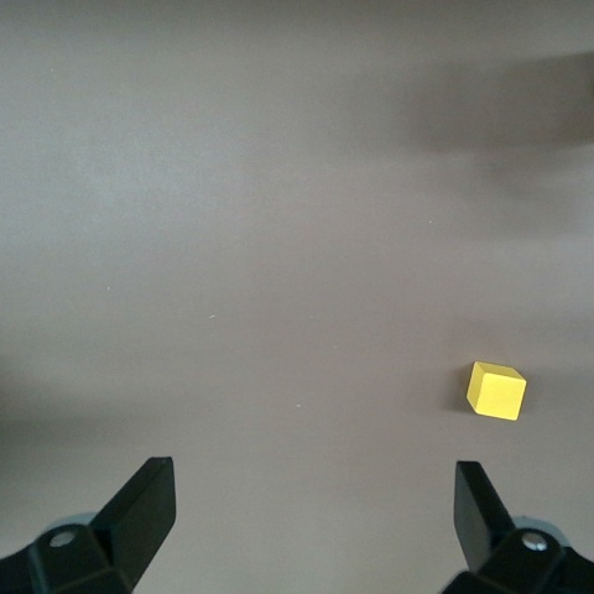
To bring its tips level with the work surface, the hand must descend 41.2 centimetres.
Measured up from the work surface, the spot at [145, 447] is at 0.0 centimetres.
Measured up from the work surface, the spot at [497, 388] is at 4.7 centimetres.
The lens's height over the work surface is 56.4 centimetres.
